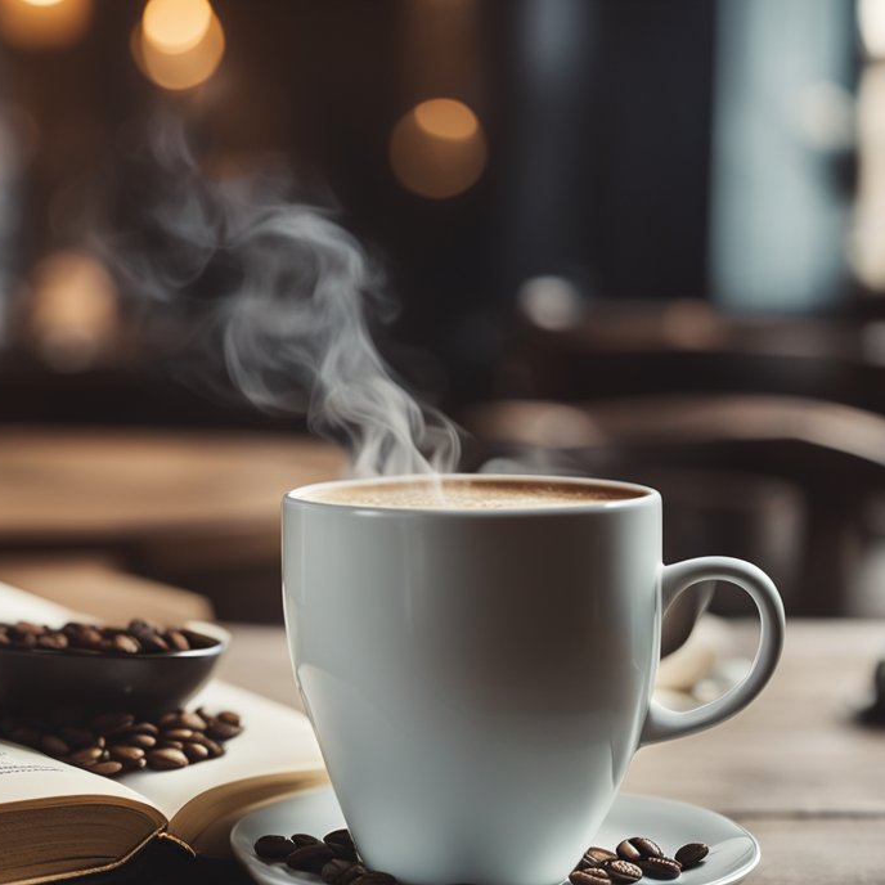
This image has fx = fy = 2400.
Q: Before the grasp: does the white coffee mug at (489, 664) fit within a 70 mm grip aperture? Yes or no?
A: no
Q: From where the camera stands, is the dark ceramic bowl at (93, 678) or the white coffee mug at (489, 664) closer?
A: The nearer one is the white coffee mug.
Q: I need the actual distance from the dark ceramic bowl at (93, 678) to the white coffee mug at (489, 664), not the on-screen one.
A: ~5.5 in
